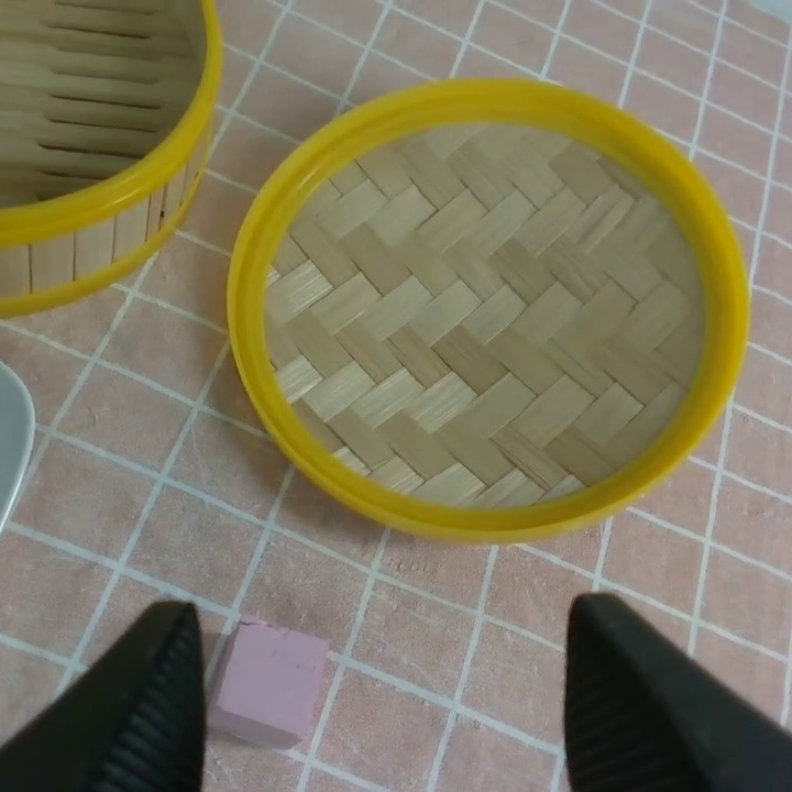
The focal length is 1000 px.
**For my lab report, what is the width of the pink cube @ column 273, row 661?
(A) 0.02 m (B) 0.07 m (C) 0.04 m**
C

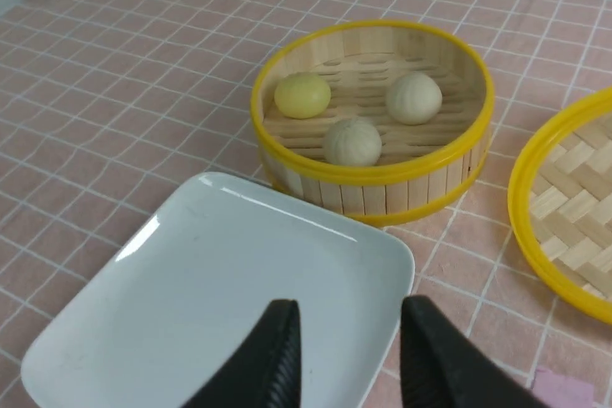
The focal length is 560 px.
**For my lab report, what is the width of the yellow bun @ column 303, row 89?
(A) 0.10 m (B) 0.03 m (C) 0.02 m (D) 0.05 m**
D

